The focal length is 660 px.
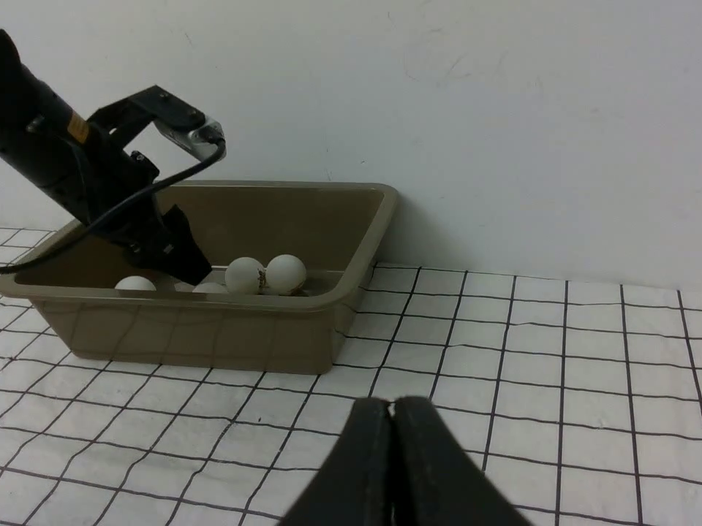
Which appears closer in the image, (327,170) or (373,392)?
(373,392)

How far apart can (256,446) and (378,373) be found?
4.61 inches

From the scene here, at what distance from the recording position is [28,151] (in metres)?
0.431

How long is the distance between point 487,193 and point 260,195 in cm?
22.8

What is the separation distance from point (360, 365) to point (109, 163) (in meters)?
0.248

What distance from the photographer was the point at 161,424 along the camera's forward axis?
0.514 meters

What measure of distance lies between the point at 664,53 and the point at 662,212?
13.6cm

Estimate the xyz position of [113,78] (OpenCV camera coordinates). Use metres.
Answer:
(-0.250, -0.195, 0.715)

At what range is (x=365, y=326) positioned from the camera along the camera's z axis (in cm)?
60.3

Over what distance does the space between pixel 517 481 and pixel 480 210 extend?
0.285 meters

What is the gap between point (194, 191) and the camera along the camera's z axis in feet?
2.283

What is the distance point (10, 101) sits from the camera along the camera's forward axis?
41.0 cm

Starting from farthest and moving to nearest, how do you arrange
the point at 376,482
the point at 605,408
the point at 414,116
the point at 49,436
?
the point at 414,116
the point at 49,436
the point at 605,408
the point at 376,482

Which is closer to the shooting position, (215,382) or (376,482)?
(376,482)

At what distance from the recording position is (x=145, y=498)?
1.472 ft

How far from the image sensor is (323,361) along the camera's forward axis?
1.756ft

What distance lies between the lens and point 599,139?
22.00 inches

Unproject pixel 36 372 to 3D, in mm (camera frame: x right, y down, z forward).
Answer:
(-277, 97, 595)

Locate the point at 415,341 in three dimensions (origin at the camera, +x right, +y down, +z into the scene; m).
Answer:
(0.056, 0.068, 0.573)

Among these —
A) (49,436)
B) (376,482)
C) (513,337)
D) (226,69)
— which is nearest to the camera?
(376,482)

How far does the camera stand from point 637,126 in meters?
0.542

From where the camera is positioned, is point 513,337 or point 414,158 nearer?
point 513,337

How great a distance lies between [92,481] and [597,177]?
46.9 cm
